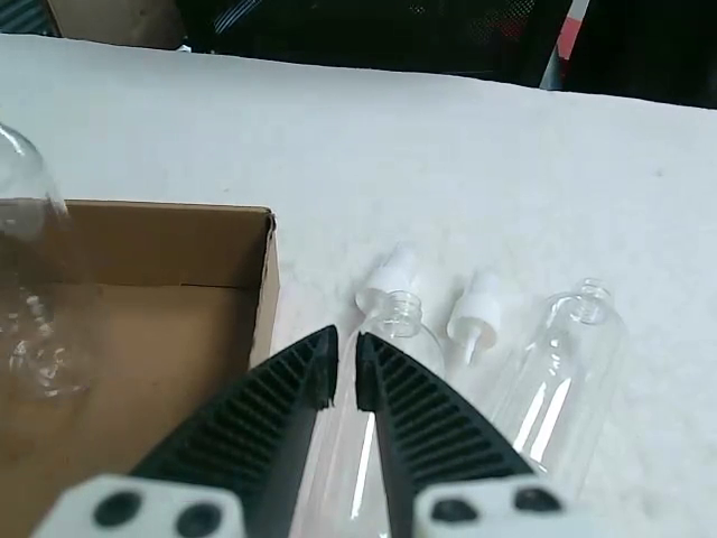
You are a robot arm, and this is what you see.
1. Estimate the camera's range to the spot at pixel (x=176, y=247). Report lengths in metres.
about 0.26 metres
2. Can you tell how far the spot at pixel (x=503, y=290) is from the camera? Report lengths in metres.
about 0.30 metres
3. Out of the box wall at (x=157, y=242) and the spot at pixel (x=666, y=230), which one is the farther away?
the spot at pixel (x=666, y=230)
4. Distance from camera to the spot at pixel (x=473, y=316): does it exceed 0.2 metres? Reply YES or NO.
YES
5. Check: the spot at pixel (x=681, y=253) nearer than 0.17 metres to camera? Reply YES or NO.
NO
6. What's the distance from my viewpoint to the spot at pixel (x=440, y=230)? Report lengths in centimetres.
about 33 centimetres
